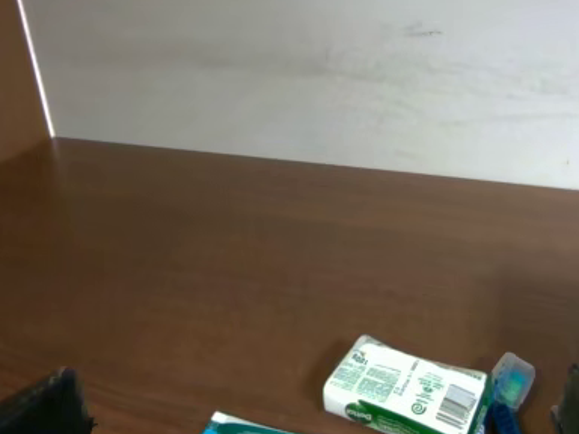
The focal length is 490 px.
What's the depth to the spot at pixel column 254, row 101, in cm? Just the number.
63.3
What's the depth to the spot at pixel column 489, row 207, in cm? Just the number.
53.5
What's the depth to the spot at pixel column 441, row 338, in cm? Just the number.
35.5
